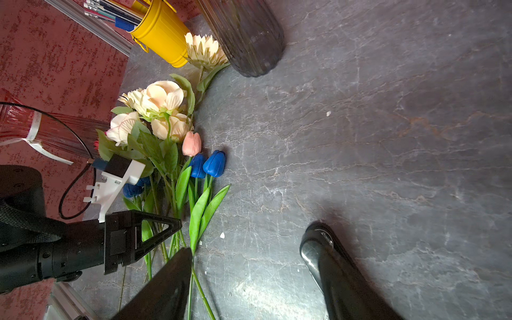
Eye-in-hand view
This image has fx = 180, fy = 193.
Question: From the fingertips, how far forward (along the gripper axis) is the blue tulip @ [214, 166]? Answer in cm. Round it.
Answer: 20 centimetres

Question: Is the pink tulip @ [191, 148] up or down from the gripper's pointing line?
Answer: Down

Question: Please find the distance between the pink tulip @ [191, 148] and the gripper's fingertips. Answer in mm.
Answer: 275 millimetres

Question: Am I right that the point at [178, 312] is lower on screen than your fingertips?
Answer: Yes

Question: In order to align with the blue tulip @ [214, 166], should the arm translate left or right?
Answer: Left

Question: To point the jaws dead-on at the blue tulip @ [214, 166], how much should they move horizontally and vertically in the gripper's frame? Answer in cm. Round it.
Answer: Left: 7 centimetres, down: 6 centimetres

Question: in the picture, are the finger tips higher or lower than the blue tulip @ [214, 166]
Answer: Lower

